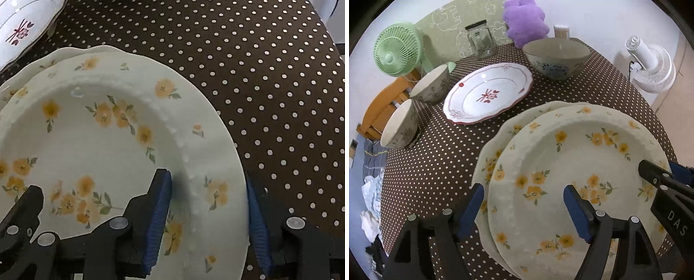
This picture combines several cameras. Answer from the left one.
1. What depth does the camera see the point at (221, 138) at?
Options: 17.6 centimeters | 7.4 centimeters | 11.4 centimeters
11.4 centimeters
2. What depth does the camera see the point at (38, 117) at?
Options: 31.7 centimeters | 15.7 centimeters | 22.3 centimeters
15.7 centimeters
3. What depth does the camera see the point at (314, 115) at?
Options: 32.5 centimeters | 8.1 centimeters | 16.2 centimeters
16.2 centimeters
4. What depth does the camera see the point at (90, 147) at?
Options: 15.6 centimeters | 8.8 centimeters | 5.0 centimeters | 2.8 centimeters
15.6 centimeters
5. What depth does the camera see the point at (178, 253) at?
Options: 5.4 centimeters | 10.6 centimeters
10.6 centimeters
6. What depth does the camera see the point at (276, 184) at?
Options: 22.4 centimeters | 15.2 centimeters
15.2 centimeters
